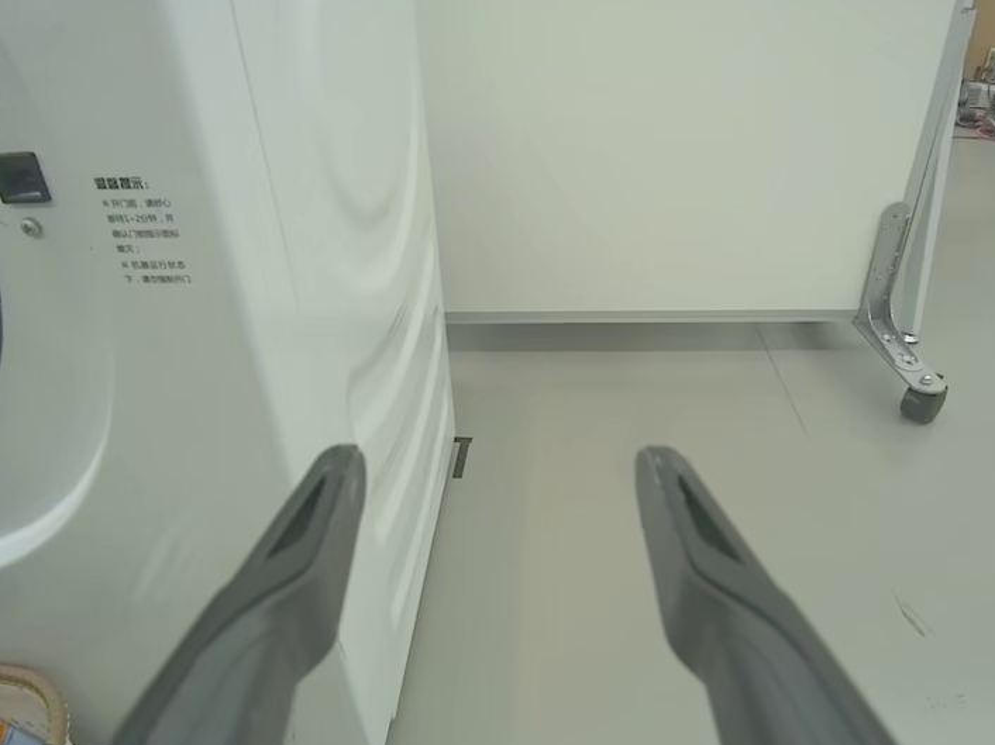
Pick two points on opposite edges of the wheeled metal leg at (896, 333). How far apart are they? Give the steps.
True size ≈ 24.8 cm
Endpoints: (877, 235), (913, 421)
Size in pixels = √((913 - 877)² + (421 - 235)²) = 189 px
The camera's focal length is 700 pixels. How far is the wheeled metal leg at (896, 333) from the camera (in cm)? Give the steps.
Depth = focal length × true size / size in pixels = 700 × 24.8 / 189 = 91.9 cm
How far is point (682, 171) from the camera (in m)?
0.868
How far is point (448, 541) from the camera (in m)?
0.760
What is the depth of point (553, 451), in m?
0.878
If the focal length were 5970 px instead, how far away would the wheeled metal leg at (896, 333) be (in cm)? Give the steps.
Depth = focal length × true size / size in pixels = 5970 × 24.8 / 189 = 783.4 cm
